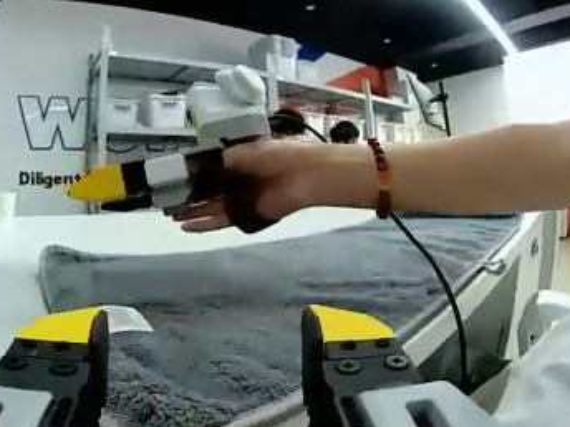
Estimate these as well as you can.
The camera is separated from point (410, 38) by 411.5 centimeters.
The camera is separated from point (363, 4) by 327.1 centimeters.
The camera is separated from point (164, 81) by 285.2 centimeters.
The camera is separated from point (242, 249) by 49.0 centimeters.
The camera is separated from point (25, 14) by 196.1 centimeters.
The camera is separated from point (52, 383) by 6.2 centimeters.
